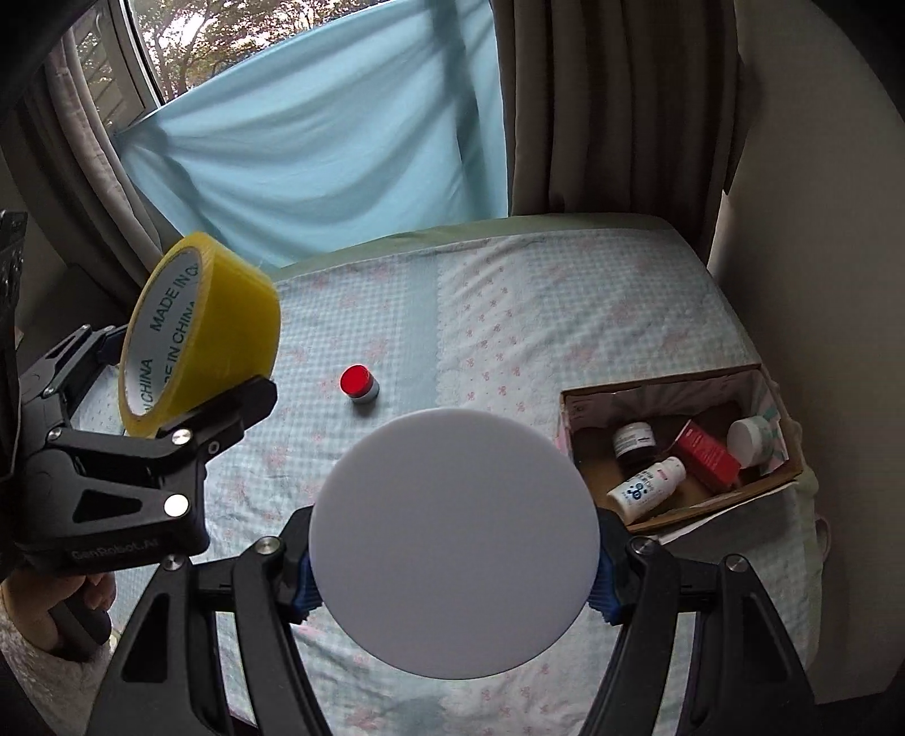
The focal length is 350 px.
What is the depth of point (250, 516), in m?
0.452
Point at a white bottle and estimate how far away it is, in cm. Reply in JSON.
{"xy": [645, 486], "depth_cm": 33.2}
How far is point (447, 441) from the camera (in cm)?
8.0
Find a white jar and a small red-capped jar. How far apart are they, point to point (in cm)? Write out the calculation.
White jar: pixel (749, 439), depth ≈ 31.2 cm
Small red-capped jar: pixel (359, 384), depth ≈ 50.5 cm
Gap across the image ≈ 51.4 cm
Depth gap = 50.5 - 31.2 = 19.3 cm
Total distance = √(gap across the image² + depth gap²) = √(51.4² + 19.3²) = 54.9 cm
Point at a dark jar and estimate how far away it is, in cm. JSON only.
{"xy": [634, 441], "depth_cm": 36.3}
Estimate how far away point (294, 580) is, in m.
0.066
